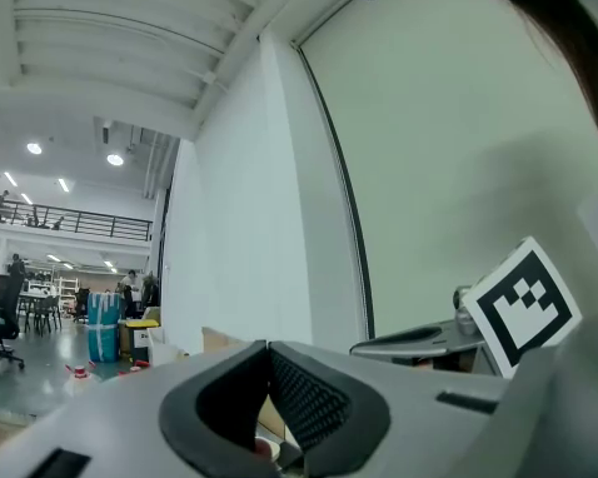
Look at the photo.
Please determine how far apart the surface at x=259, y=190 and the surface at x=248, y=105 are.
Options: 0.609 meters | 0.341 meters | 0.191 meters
0.609 meters
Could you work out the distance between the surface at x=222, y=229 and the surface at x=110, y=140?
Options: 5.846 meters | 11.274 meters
5.846 meters
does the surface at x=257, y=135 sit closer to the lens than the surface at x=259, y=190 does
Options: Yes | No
No
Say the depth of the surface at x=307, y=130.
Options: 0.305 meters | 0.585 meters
0.585 meters
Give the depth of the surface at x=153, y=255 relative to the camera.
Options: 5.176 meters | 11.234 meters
5.176 meters
